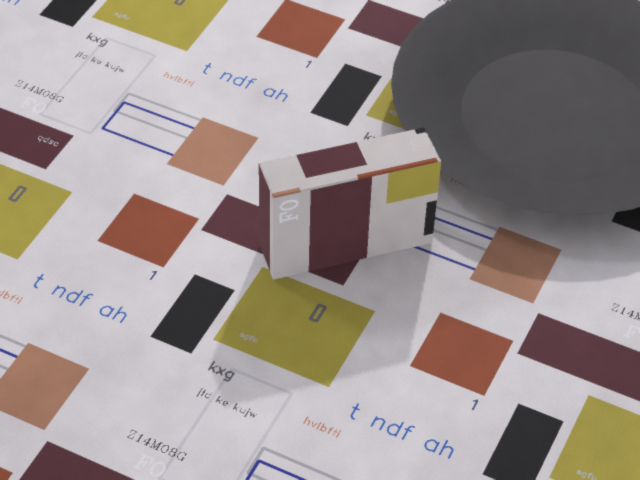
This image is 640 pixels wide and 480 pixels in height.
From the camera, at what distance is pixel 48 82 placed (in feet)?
3.158

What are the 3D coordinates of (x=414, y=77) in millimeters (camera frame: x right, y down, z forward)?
(53, -91, 946)

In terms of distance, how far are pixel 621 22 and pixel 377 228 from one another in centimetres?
22.5

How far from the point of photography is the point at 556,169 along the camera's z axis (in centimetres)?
92.0

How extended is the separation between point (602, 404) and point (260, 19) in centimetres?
32.8

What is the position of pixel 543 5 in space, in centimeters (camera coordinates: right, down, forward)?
(13.2, -13.8, 99.1)

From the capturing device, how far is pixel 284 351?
83.8cm

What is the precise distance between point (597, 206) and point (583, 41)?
14.3 centimetres

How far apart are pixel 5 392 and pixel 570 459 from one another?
274mm

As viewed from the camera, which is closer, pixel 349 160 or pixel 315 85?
pixel 349 160

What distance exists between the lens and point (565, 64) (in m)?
0.976

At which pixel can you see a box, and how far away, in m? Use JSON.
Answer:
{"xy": [348, 202], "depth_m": 0.841}

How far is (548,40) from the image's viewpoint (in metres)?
0.986

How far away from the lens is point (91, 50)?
0.981 m

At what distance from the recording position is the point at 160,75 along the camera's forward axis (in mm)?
968

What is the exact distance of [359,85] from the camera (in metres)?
0.966

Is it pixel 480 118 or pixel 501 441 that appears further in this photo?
pixel 480 118
